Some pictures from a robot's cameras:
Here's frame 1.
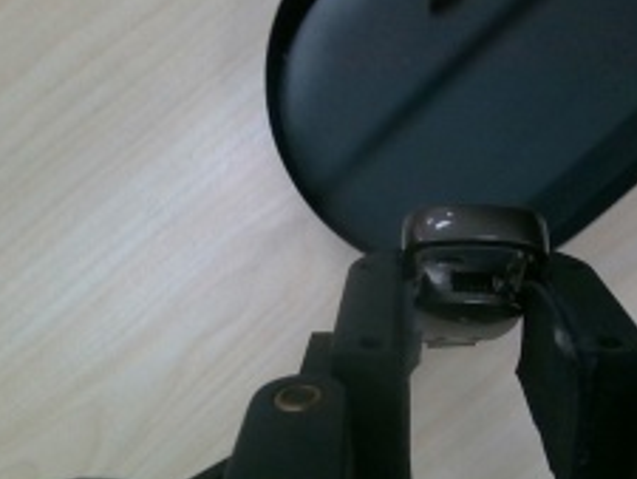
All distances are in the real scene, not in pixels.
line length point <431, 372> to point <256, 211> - 4.2 in
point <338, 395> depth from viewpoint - 2.8 in
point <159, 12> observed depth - 10.8 in
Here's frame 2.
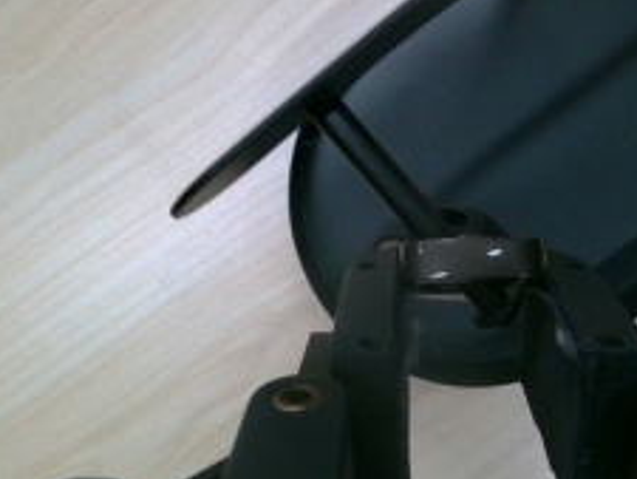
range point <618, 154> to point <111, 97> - 8.5 in
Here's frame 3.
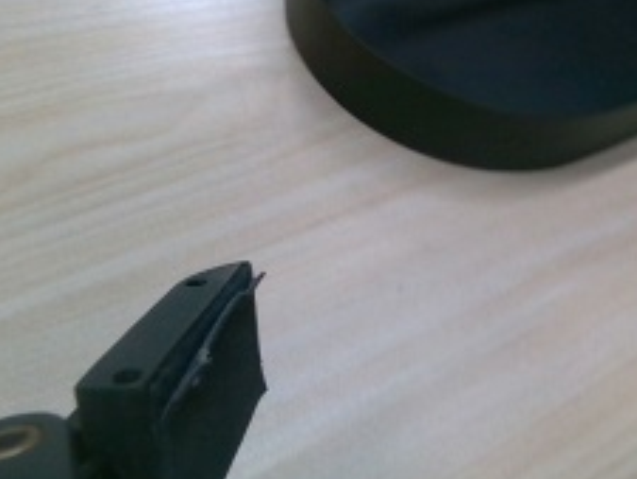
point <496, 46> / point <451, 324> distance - 5.0 in
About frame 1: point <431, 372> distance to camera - 10.8 in
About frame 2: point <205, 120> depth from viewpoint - 10.6 in
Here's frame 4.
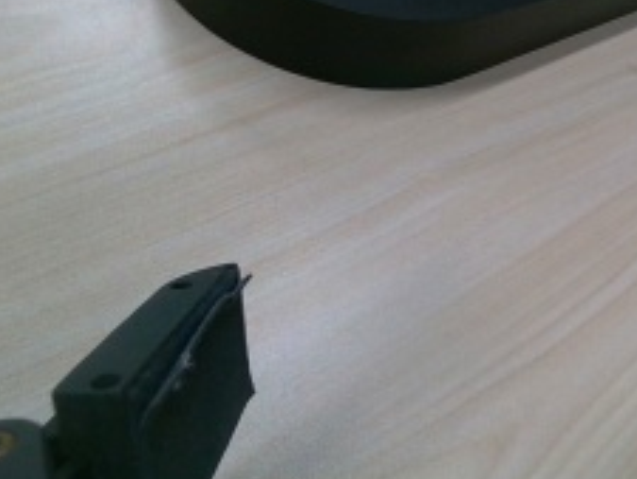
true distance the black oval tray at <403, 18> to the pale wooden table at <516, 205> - 2.7 in
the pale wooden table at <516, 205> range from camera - 7.7 in
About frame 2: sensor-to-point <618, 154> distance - 9.9 in
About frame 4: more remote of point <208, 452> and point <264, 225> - Point <264, 225>
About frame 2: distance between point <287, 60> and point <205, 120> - 1.7 in
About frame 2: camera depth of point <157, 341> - 11.1 in
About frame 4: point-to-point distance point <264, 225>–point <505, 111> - 4.1 in
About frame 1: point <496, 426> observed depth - 10.7 in
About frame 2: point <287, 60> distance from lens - 10.3 in
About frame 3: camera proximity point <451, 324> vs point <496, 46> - Point <451, 324>
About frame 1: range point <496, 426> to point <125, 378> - 6.7 in
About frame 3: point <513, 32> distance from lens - 9.9 in
